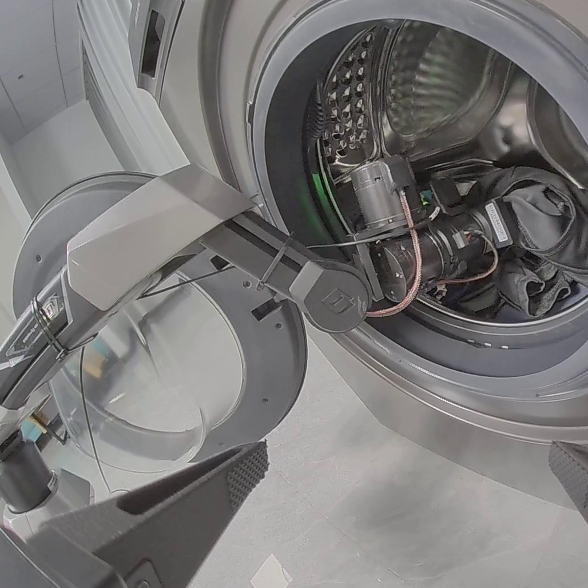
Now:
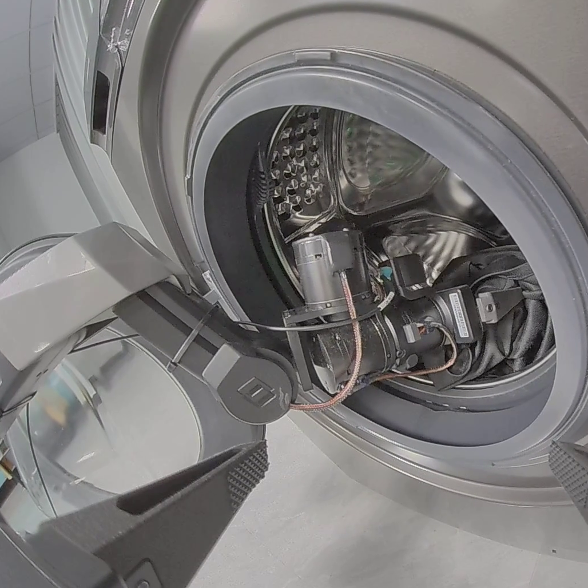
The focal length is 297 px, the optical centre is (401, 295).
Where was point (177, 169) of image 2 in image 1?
[234, 104]
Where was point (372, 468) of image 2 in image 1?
[406, 409]
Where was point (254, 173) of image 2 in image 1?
[311, 105]
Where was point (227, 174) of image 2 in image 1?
[289, 101]
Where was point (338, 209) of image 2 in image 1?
[382, 155]
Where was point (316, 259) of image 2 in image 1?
[374, 182]
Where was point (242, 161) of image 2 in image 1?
[303, 91]
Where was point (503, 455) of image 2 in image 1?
[549, 383]
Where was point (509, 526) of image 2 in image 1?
[539, 473]
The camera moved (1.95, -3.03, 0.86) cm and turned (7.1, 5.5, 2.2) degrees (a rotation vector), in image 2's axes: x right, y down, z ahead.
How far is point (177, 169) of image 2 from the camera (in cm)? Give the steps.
Same point in image 1: (234, 104)
Lens distortion: too large to triangulate
Depth by eye ≈ 19.9 cm
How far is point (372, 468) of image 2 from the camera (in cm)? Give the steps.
Same point in image 1: (406, 409)
Lens distortion: too large to triangulate
Depth by eye ≈ 41.5 cm
